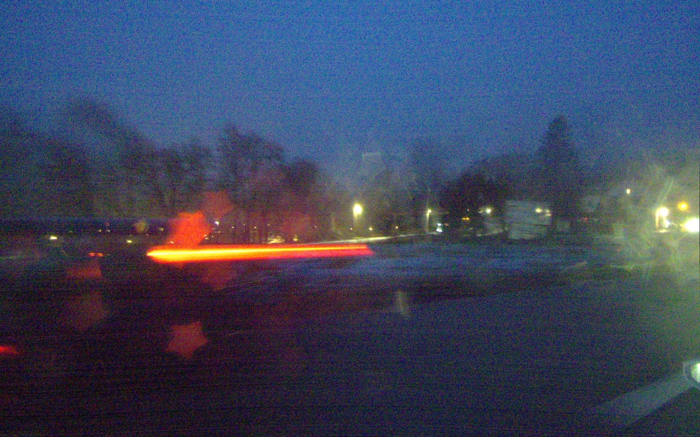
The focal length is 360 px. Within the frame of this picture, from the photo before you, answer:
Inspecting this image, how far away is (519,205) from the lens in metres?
34.1

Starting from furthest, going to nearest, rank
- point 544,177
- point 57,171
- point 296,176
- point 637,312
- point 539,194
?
point 296,176, point 544,177, point 57,171, point 539,194, point 637,312

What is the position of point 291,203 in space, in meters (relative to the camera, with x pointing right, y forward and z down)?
(-12.12, 70.61, -3.37)

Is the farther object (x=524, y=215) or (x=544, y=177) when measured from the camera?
(x=544, y=177)

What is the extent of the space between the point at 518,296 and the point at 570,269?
385 centimetres

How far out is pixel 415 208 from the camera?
4234cm

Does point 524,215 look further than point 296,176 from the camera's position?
No

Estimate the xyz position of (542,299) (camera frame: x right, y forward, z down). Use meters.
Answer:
(3.69, 6.97, 1.47)

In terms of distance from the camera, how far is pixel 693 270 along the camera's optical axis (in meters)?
11.6

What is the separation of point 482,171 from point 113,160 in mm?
47806

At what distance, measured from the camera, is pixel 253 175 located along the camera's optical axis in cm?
6054

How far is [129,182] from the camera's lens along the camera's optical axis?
5215 centimetres

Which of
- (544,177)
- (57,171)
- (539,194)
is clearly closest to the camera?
(539,194)

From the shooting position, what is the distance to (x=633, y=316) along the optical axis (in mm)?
5734

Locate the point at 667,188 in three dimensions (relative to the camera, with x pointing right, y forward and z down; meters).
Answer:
(41.10, 46.96, -4.05)

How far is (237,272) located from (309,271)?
1157 mm

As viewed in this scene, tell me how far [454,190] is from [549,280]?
119ft

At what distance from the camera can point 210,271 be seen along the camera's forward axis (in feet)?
9.15

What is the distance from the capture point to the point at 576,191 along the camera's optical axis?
6176 centimetres

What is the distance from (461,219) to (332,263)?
4869 centimetres

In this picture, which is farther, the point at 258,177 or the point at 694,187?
the point at 258,177

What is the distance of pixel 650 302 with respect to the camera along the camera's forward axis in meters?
6.86

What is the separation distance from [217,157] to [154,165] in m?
11.0
